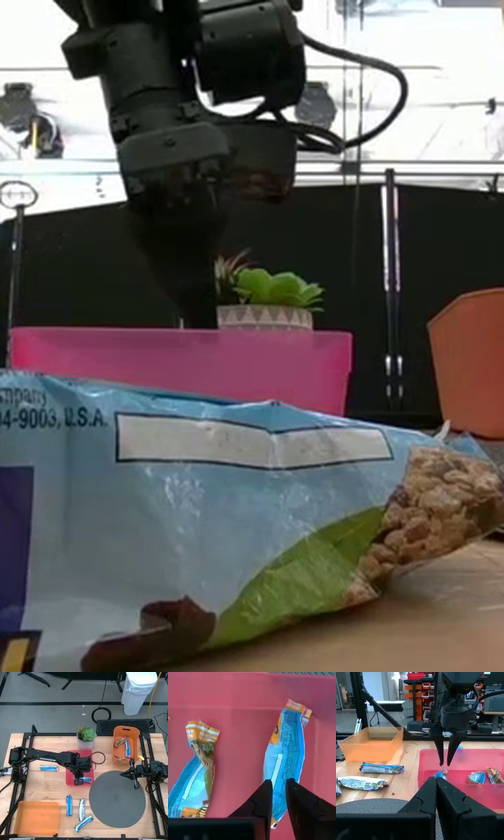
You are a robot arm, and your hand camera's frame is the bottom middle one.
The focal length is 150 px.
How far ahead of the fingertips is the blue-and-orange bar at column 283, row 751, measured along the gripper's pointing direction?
4 cm forward.
